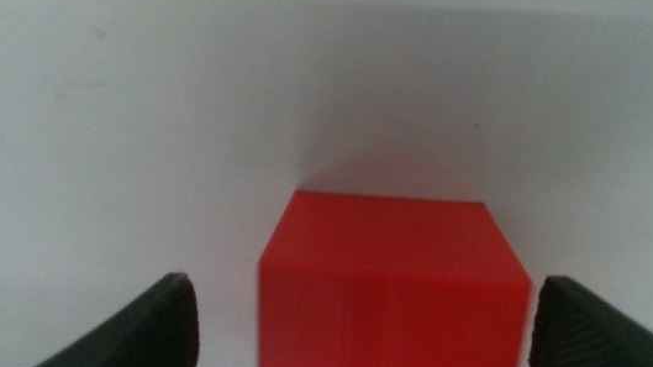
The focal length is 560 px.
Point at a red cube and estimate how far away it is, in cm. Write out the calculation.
Position in the image: (389, 288)
Opposite edges: (258, 291), (530, 291)
Apparent size = 530 - 258 = 272 px
Actual size ≈ 5.7 cm
Distance = focal length * actual size / apparent size = 560 * 5.7 / 272 = 11.7 cm
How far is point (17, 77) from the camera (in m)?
0.160
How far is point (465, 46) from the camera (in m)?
0.146
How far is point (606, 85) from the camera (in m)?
0.145
